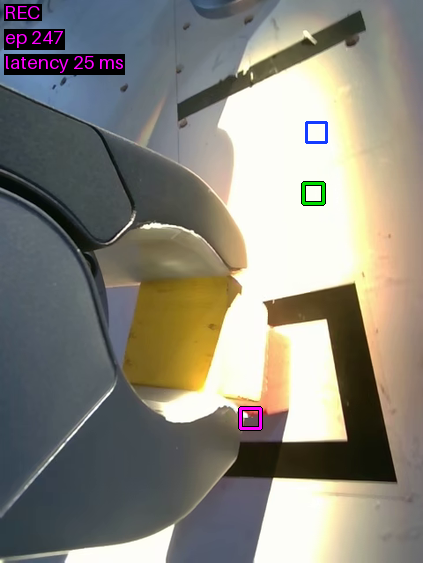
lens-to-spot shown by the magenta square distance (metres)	0.192
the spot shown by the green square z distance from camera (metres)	0.213
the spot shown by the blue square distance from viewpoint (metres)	0.224
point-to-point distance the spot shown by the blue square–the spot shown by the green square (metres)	0.045
